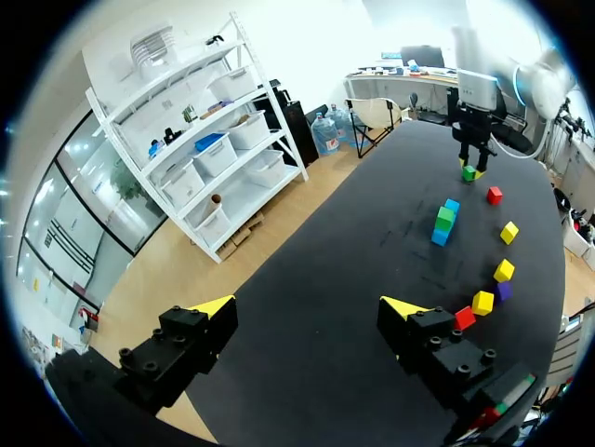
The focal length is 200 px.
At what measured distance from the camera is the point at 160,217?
255.9 cm

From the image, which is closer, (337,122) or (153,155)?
(153,155)

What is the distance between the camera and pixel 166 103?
1.055 m

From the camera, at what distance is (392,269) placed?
321mm

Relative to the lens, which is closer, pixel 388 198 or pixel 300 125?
pixel 388 198

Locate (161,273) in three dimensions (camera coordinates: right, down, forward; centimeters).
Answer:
(-158.1, 49.6, 166.3)

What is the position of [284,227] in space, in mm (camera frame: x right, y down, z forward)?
(-170, 0, 1540)

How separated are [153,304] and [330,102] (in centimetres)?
317.4

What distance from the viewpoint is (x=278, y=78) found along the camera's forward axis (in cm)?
169.3

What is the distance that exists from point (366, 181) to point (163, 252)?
2.402m

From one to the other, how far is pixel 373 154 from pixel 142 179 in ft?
4.182

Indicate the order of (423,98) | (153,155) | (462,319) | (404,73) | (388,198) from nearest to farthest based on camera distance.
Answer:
(462,319) < (388,198) < (153,155) < (404,73) < (423,98)

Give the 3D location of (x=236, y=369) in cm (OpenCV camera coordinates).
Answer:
(-12.8, 25.8, 27.2)

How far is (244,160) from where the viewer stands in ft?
4.454

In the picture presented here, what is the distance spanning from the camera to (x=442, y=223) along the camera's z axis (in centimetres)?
28.8

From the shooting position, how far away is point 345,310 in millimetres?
301

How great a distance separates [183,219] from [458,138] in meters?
1.525

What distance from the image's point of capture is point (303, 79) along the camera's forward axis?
1864 millimetres

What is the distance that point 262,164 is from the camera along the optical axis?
5.370 feet

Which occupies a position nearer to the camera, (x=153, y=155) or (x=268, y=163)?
(x=153, y=155)

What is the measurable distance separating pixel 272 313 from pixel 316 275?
0.361 ft

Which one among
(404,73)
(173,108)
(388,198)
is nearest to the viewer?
(388,198)

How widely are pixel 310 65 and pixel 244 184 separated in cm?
170.7
